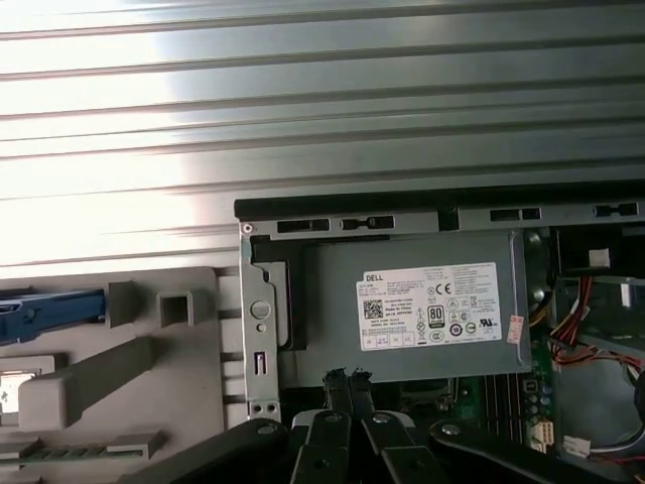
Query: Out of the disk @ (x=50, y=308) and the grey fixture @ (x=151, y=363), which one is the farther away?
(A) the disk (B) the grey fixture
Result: B
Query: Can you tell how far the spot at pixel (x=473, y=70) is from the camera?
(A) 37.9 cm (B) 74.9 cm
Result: A
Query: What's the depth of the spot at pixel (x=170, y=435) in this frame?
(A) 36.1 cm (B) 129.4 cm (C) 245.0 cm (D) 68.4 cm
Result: A
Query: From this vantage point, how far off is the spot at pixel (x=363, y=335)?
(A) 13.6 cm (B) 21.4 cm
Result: B
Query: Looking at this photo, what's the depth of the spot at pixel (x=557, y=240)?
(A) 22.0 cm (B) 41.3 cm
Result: A
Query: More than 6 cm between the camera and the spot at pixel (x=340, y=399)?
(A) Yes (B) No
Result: A
